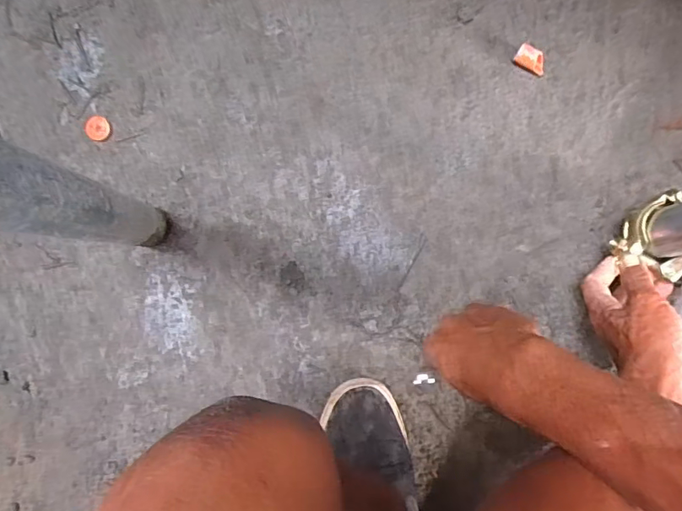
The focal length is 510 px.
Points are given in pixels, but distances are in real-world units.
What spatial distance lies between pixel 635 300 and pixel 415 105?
0.970ft

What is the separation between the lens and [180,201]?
58.7cm

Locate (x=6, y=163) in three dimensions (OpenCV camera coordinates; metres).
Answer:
(-0.147, -0.041, 0.226)

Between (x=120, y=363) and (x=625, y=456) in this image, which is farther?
(x=120, y=363)

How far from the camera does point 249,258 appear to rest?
579 mm

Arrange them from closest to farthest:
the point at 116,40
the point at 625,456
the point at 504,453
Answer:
the point at 625,456 → the point at 504,453 → the point at 116,40

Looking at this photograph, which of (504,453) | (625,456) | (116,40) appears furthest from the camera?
(116,40)

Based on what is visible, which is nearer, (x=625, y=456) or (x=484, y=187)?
(x=625, y=456)

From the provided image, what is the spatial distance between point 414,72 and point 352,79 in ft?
0.23

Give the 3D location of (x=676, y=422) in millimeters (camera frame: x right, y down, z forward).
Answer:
(177, 88, 267)

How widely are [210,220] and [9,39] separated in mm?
329

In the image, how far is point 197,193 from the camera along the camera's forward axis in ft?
1.93

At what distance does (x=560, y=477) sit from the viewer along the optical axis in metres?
0.29

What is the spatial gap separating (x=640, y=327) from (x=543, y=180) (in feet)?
0.65

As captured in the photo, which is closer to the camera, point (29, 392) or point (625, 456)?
point (625, 456)

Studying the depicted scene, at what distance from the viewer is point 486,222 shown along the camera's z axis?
55.5 cm

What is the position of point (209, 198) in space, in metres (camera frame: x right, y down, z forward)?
(-0.150, -0.065, 0.587)

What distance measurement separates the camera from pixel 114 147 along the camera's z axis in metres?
0.60

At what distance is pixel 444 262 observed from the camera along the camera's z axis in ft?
1.82

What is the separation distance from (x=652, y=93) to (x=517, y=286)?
0.822 ft

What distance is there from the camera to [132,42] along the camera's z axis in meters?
0.60

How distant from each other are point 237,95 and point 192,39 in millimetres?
88

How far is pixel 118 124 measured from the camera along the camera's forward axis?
1.962ft
